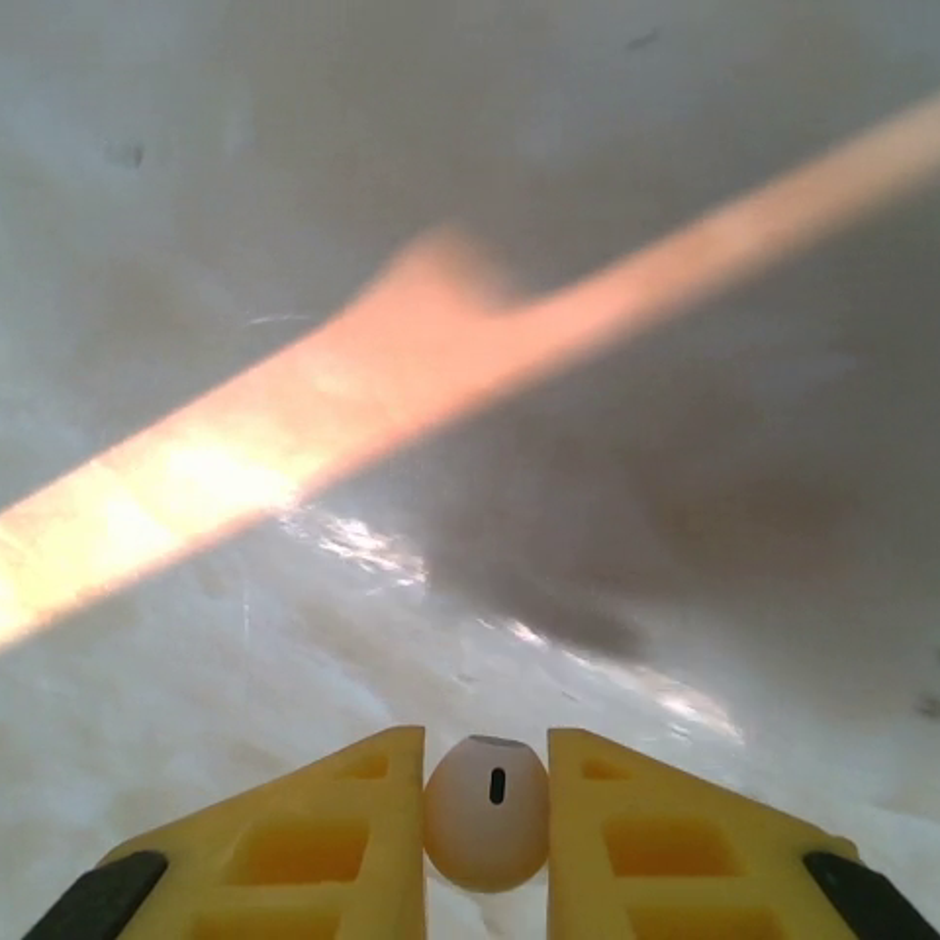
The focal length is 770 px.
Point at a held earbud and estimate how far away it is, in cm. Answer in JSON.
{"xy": [488, 807], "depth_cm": 8.6}
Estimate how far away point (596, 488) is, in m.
0.113
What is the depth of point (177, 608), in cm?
12.9
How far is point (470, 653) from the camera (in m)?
0.123
